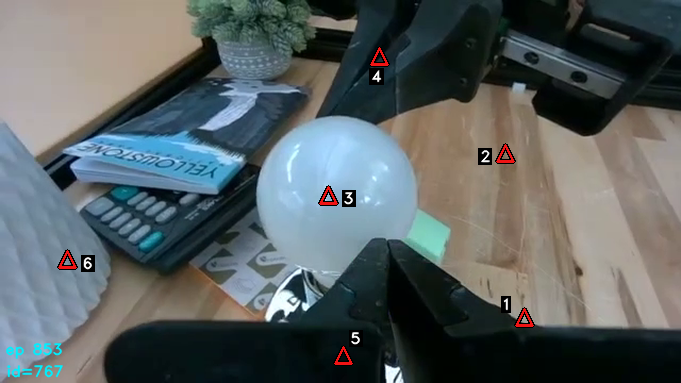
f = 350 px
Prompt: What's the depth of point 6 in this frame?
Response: About 19.9 centimeters

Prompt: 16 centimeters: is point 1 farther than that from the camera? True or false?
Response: True

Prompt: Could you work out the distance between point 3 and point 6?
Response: About 18.2 centimeters

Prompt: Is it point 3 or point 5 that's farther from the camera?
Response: Point 3

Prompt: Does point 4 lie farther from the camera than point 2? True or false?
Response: False

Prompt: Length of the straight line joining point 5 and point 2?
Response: About 36.5 centimeters

